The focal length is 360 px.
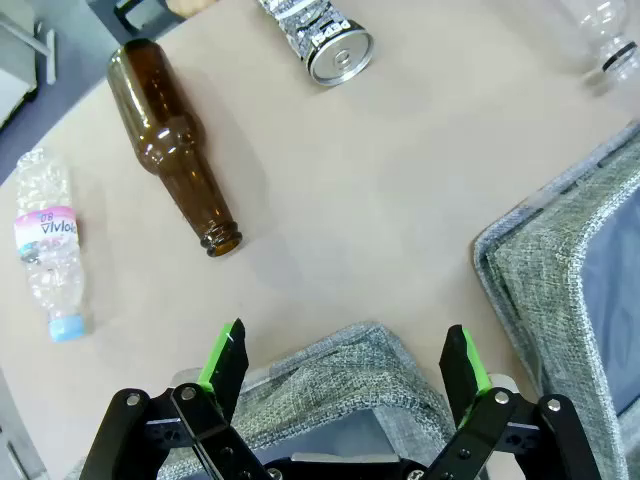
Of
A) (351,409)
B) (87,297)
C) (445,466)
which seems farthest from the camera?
(87,297)

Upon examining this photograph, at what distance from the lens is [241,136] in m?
0.261

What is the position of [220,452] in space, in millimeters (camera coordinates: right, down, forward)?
(-24, 50, 75)

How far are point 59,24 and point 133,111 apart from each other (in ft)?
6.455

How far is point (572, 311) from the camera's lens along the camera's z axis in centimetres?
12.1

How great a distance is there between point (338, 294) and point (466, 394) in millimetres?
141

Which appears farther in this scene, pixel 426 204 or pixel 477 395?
pixel 426 204

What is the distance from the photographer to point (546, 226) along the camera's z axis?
0.535ft

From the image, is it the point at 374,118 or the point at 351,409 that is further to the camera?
the point at 374,118

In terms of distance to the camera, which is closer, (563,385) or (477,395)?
(477,395)

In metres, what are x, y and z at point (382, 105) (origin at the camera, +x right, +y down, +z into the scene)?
(0.045, -0.101, 0.248)

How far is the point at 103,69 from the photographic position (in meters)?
1.204

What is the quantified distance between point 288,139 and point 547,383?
23.8cm

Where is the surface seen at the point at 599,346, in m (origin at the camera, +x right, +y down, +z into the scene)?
(0.205, 0.074, 0.203)

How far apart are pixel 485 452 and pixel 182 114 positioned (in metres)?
0.254

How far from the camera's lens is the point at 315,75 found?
23.7cm

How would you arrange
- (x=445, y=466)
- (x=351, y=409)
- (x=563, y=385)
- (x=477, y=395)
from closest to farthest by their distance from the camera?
1. (x=445, y=466)
2. (x=477, y=395)
3. (x=351, y=409)
4. (x=563, y=385)

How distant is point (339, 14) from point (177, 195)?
0.164 metres

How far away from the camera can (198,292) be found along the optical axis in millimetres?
256

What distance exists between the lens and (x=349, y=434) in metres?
0.228

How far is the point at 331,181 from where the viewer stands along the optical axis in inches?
9.78

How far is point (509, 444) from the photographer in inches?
3.44

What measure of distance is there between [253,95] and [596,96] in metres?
0.287
